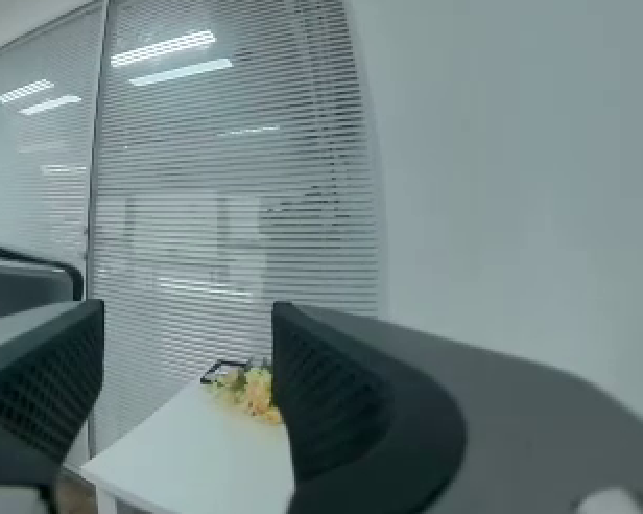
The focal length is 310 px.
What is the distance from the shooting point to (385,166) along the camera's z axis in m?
1.050

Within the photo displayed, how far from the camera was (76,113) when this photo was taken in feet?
3.617

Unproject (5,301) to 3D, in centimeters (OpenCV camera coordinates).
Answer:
(-13.5, 3.4, 10.1)

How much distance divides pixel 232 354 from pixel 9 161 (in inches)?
65.26

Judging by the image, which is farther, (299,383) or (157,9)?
(157,9)

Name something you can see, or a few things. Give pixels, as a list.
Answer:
- table (186, 460)

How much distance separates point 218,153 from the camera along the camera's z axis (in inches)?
42.92

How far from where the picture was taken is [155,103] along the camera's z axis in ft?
3.539

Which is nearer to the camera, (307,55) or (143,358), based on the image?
(307,55)

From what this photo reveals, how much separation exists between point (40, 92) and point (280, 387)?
200.5 cm

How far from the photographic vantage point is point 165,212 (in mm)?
1134

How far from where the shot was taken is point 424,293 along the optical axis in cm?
108.4

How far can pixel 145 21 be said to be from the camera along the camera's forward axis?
102.9cm

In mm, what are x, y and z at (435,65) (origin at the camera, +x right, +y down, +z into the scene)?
(429, -595, 994)

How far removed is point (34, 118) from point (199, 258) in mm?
1304

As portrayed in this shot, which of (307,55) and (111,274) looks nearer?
(307,55)

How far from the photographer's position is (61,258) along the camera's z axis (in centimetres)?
119.6

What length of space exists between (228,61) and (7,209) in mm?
1548
